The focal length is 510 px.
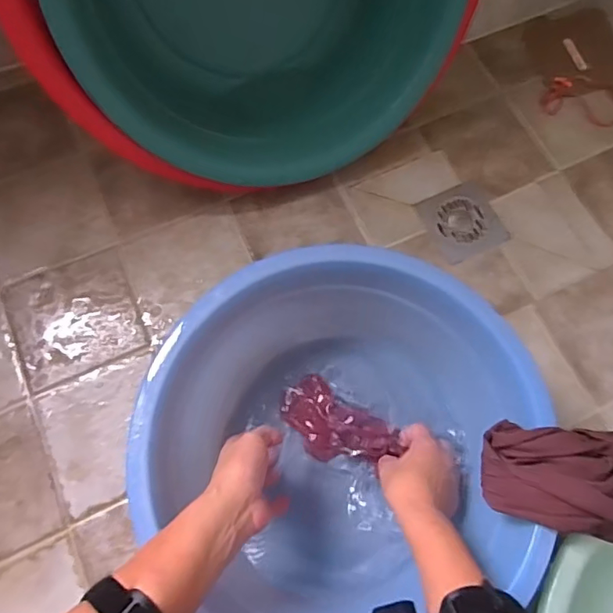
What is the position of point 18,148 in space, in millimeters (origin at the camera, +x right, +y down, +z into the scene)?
(-398, -220, 709)

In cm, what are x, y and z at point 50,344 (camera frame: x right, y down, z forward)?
(-30.7, 4.4, 62.5)

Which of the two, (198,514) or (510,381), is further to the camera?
(510,381)

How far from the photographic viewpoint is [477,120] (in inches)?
29.01

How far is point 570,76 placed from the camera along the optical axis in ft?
2.486

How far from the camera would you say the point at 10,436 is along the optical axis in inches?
23.40

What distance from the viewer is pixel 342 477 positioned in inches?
22.64

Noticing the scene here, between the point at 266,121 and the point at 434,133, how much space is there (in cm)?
24.8

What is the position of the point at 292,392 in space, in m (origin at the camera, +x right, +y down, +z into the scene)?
(-0.015, 0.097, 0.586)

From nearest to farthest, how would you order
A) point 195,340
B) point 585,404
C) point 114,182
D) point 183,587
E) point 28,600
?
point 183,587 → point 195,340 → point 28,600 → point 585,404 → point 114,182

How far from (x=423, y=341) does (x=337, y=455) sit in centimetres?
16.1

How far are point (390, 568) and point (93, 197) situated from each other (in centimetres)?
57.5

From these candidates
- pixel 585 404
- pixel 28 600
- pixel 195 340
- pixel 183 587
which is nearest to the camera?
pixel 183 587

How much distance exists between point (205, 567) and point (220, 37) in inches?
24.74

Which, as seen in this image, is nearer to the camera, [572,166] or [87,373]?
[87,373]

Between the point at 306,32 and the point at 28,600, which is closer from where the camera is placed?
the point at 28,600

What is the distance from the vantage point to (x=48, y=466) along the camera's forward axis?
1.930 feet

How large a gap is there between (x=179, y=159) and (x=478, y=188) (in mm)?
409

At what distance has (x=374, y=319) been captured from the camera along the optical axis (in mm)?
594

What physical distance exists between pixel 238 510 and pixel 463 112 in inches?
24.60

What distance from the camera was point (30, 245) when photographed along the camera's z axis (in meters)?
0.659

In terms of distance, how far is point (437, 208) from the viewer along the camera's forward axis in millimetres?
699

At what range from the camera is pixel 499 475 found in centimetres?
43.0
